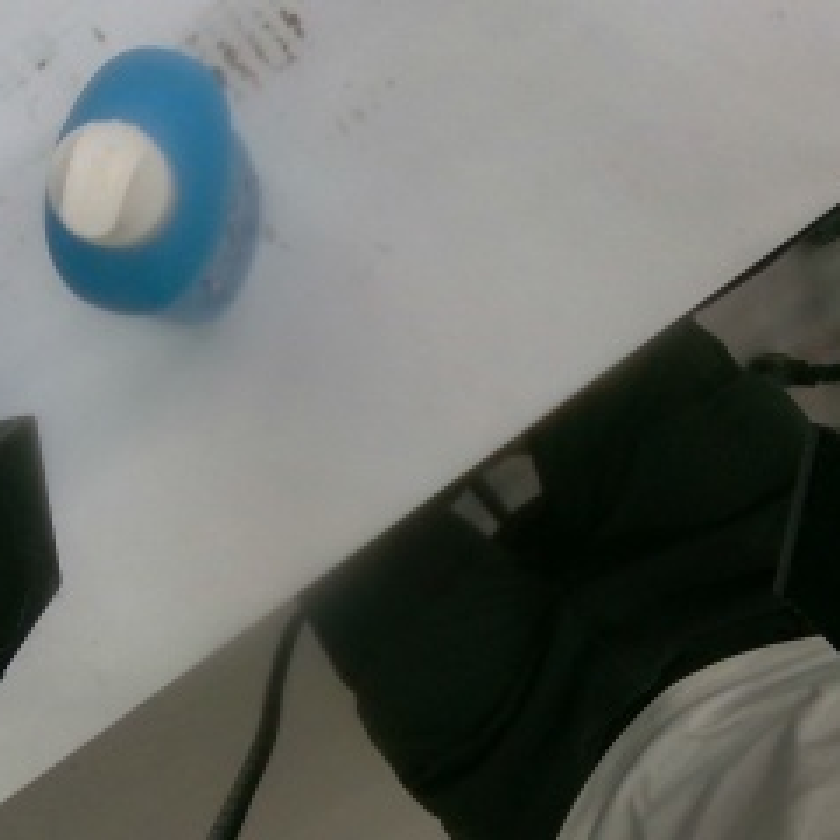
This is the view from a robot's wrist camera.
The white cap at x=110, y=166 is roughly 0.032 m across.
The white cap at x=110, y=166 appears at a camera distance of 0.198 m.
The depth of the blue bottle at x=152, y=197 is 0.204 m.
